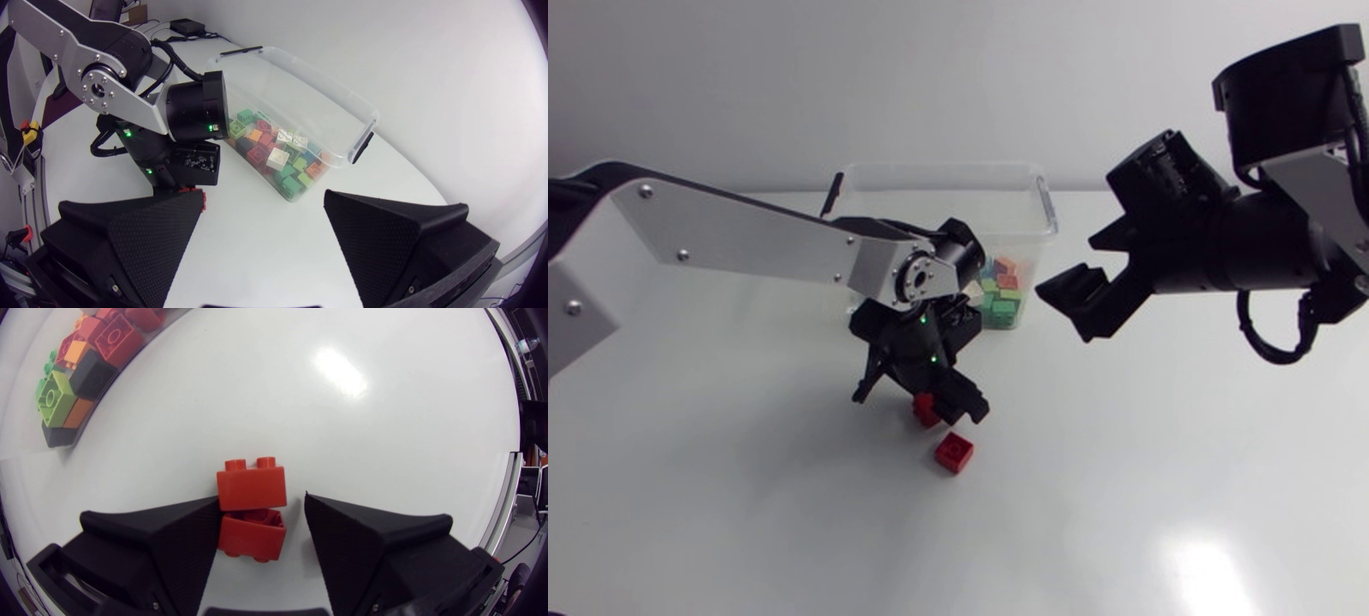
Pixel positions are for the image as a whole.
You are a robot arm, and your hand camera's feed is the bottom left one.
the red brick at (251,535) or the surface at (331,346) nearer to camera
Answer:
the red brick at (251,535)
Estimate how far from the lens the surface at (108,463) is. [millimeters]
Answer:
around 116 mm
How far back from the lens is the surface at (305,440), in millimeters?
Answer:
around 120 mm
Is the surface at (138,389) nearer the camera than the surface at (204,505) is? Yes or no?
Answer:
no
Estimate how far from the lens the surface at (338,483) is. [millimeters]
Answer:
around 119 mm
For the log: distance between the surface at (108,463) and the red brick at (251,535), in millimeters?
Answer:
around 124 mm
